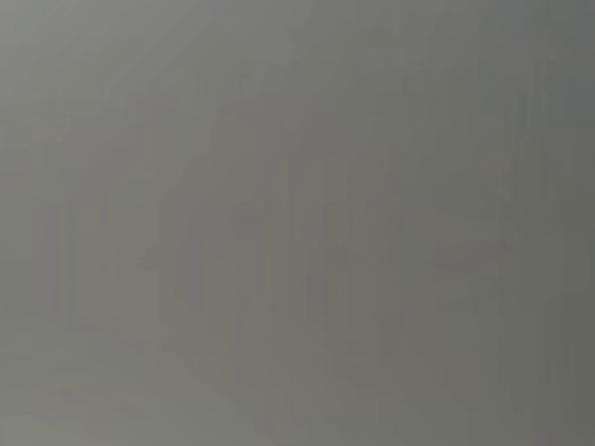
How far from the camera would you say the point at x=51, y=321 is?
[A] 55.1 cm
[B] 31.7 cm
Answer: A
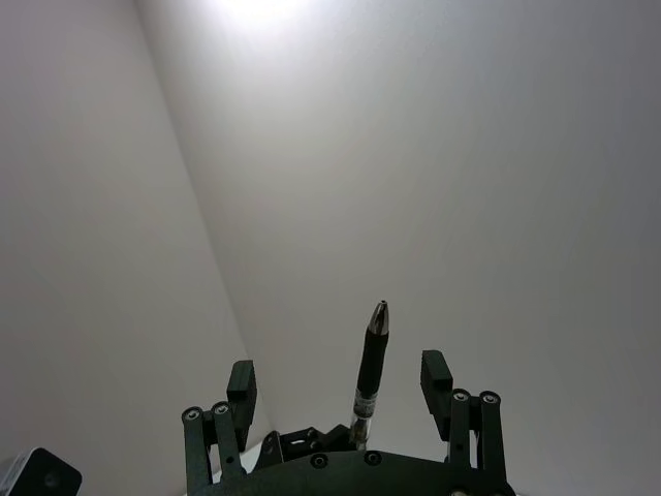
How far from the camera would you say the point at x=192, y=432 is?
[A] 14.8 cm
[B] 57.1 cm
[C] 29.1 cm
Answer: A
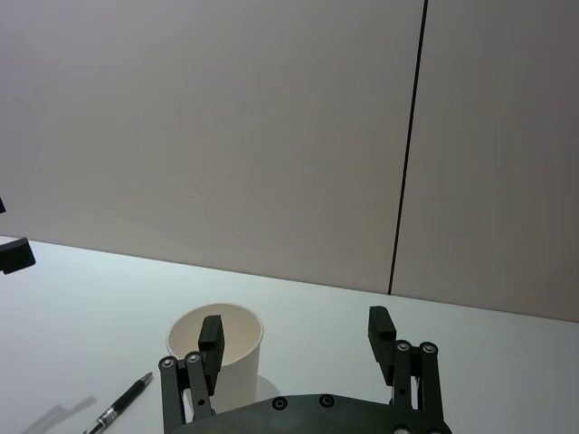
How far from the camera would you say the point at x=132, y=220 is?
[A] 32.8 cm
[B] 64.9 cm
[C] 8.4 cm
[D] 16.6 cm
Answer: B
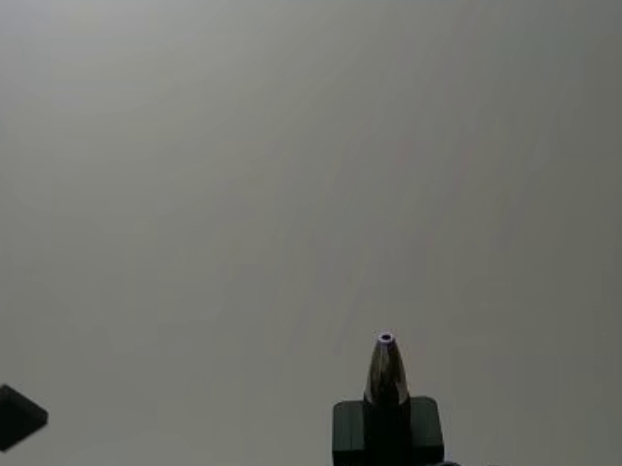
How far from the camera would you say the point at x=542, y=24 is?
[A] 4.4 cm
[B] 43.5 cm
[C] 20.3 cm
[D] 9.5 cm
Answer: B
